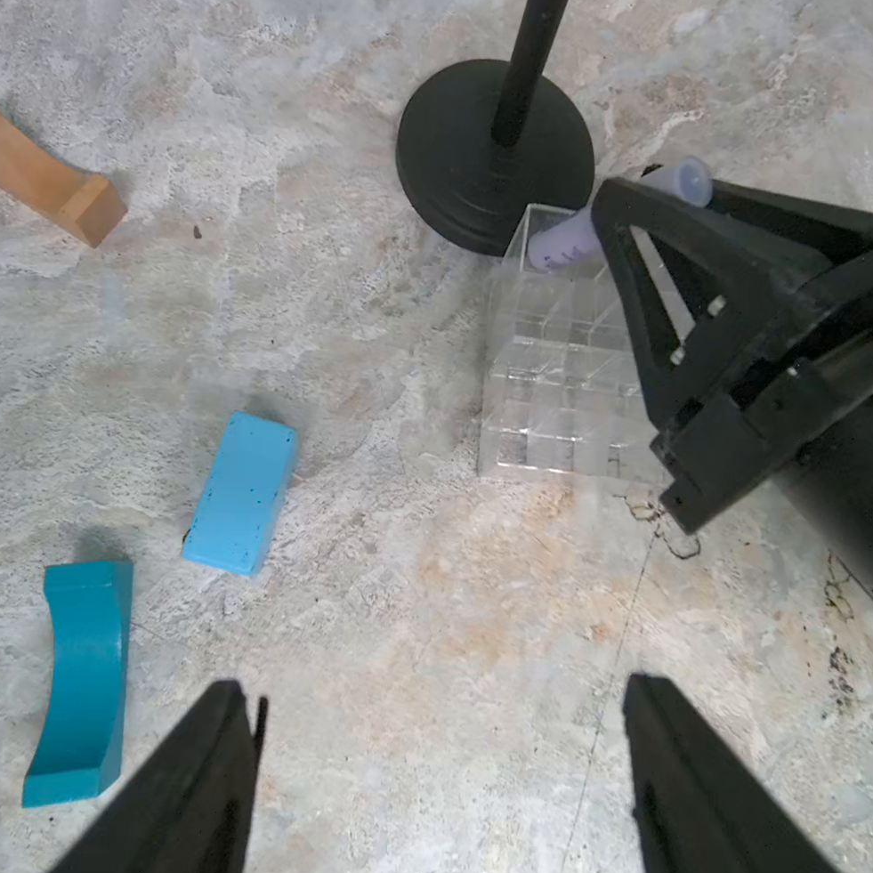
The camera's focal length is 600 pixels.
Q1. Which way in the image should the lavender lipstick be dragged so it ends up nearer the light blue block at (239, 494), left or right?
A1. left

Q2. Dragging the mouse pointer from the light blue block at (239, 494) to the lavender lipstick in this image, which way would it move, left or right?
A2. right

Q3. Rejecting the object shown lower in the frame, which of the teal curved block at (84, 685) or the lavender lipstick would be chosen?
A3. the lavender lipstick

